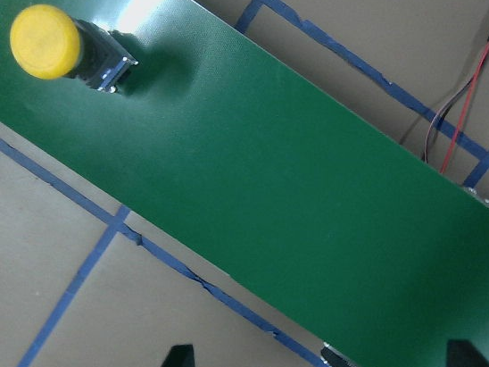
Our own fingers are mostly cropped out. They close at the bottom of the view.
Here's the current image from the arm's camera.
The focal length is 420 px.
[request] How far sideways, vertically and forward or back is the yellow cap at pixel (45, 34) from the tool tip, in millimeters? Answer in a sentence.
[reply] To touch the yellow cap at pixel (45, 34), the robot must shift its gripper 156 mm to the left, 147 mm up and 102 mm forward.
